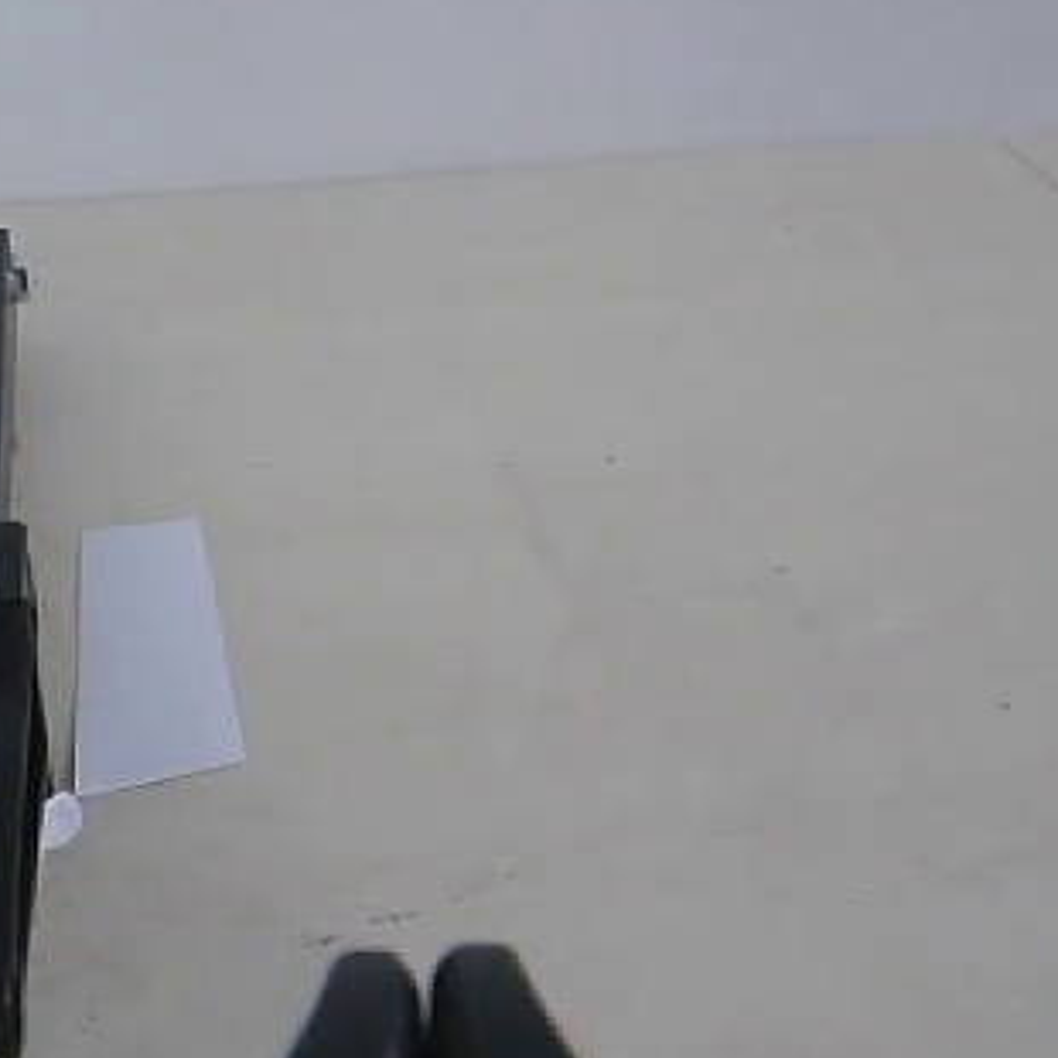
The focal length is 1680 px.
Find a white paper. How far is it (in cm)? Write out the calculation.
Position in the image: (151, 704)
Opposite edges: (81, 665), (222, 639)
Size in the image = √((222 − 81)² + (665 − 639)²) = 143 px
Real size ≈ 3.6 cm
Distance = focal length × real size ÷ size in the image = 1680 × 3.6 ÷ 143 = 42.3 cm
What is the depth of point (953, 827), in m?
0.377
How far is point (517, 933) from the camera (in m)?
0.353
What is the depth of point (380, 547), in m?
0.466
